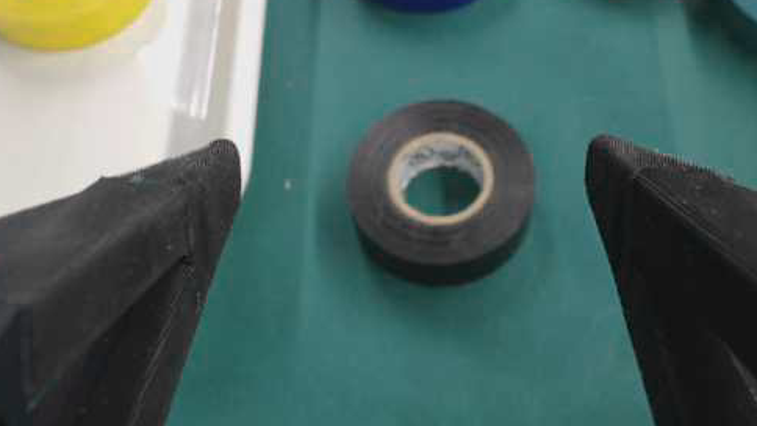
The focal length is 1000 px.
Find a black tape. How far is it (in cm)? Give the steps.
Position in the image: (451, 249)
Edge pixels: (348, 193), (534, 193)
Size in pixels = 534 - 348 = 186 px
Physical size ≈ 6.5 cm
Depth = focal length * physical size / size in pixels = 1000 * 6.5 / 186 = 34.9 cm
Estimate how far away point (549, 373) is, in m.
0.330
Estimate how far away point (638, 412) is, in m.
0.321
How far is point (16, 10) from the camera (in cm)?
39.5
